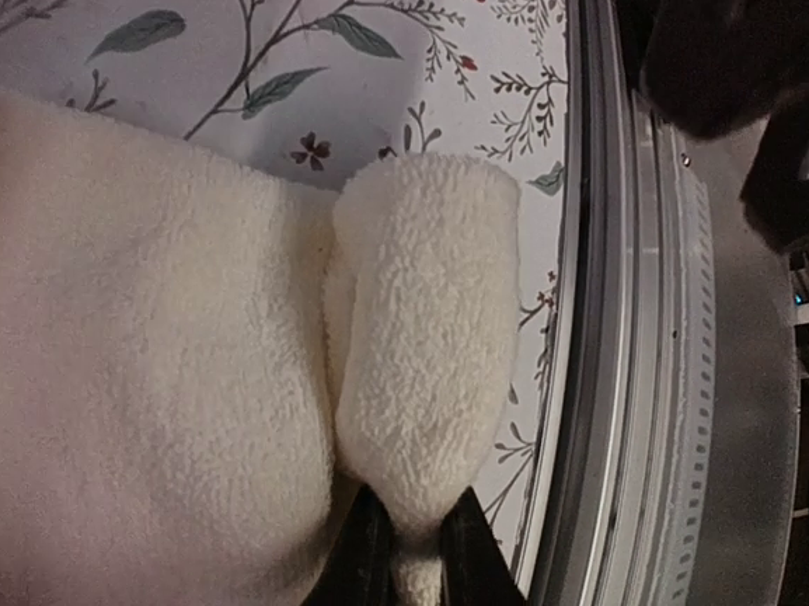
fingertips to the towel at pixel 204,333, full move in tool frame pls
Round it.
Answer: Using the gripper's own axes, the move from the fingertips to the towel at pixel 204,333 is 4 cm left, 4 cm up and 1 cm forward.
